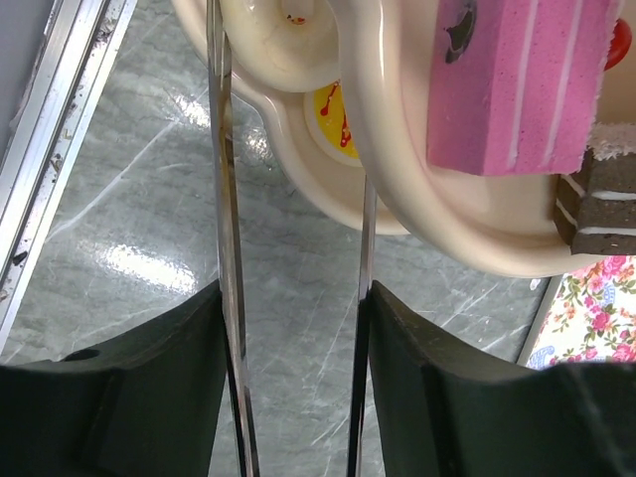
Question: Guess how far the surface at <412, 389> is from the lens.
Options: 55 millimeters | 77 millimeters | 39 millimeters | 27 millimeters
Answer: 77 millimeters

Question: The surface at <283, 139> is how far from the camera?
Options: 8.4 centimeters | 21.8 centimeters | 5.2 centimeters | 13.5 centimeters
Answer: 21.8 centimeters

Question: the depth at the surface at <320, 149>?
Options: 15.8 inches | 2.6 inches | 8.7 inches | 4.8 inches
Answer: 8.7 inches

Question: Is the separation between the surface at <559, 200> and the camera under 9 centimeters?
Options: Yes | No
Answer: No

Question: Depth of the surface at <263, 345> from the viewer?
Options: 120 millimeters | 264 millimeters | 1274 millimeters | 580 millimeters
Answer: 264 millimeters

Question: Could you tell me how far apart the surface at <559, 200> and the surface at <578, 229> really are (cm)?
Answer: 1.1 centimeters

